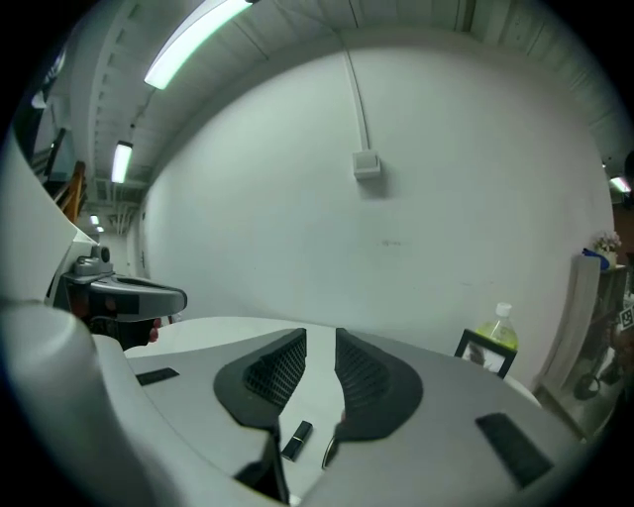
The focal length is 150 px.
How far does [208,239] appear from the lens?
2.689ft

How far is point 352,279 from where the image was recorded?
0.524 m

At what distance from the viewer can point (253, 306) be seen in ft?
2.300

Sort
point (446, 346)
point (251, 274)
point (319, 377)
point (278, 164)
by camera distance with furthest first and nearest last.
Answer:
point (251, 274) → point (278, 164) → point (446, 346) → point (319, 377)

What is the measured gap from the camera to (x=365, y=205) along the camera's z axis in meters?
0.495

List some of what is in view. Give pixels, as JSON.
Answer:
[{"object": "lipstick", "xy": [296, 440]}]

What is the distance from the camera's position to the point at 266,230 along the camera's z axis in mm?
645

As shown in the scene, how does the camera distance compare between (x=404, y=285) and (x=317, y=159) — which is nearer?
(x=404, y=285)

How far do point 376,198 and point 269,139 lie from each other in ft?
2.009

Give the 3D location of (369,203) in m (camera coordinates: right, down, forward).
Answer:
(0.164, -0.182, 0.489)

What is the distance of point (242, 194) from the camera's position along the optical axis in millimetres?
695

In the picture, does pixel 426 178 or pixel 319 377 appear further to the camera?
pixel 426 178

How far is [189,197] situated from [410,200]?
1.461 m

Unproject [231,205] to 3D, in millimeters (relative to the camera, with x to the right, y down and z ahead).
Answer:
(-498, -279, 727)

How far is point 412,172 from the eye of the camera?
0.430 meters

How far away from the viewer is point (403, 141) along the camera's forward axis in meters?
0.427

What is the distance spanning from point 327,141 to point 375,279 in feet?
1.882

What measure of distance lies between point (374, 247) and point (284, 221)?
0.373 m
